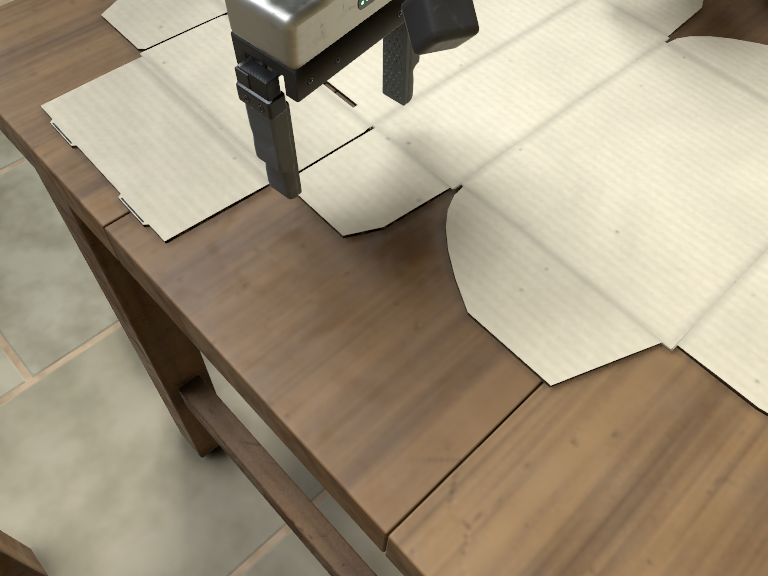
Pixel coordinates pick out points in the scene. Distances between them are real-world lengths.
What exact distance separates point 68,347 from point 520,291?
3.625 feet

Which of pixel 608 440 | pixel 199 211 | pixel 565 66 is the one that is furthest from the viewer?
pixel 565 66

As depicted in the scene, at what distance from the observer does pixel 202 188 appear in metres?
0.46

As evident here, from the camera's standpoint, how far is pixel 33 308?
4.342 feet

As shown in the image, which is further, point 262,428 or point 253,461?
point 262,428

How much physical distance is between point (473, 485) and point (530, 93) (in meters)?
0.32

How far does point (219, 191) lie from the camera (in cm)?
45.5

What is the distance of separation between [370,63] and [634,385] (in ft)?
1.05

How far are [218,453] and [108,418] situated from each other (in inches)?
8.38

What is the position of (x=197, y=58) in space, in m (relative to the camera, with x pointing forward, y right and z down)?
(0.532, -0.148, -0.182)

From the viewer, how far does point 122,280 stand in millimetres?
733

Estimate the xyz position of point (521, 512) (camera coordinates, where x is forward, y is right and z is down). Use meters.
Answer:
(0.346, 0.071, 0.115)

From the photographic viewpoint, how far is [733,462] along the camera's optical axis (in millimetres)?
365

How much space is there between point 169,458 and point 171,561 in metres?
0.17

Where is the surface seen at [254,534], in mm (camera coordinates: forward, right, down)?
(1101, -212, 404)

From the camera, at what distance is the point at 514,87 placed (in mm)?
528

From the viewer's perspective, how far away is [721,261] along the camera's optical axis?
439mm

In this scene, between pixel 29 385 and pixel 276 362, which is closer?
pixel 276 362

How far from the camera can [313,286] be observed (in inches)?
16.48

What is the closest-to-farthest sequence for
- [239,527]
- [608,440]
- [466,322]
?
1. [608,440]
2. [466,322]
3. [239,527]

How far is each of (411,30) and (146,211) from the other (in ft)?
0.77

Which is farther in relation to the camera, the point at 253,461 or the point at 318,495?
the point at 318,495

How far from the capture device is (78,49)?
537mm
